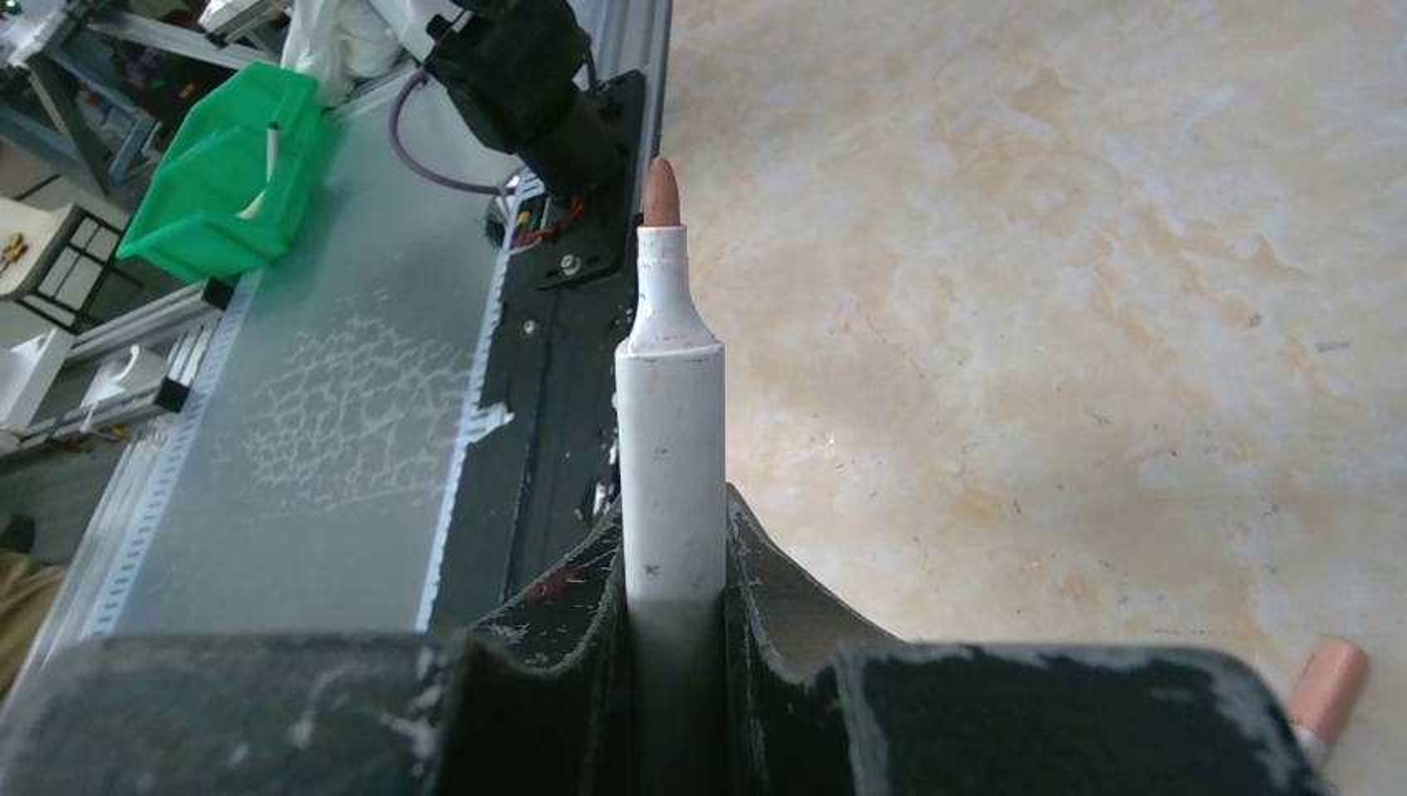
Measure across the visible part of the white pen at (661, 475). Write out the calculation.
Real size ≈ 1.3 cm
Edge pixels: (622, 476), (725, 475)
Size in the image = √((725 − 622)² + (476 − 475)²) = 103 px
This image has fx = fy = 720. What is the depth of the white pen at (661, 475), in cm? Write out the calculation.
Depth = focal length × real size / size in the image = 720 × 1.3 / 103 = 9.1 cm
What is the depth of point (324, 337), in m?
0.607
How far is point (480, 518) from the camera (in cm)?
42.4
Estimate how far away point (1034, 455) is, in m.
0.297
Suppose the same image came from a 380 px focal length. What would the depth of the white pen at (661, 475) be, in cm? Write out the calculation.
Depth = focal length × real size / size in the image = 380 × 1.3 / 103 = 4.8 cm
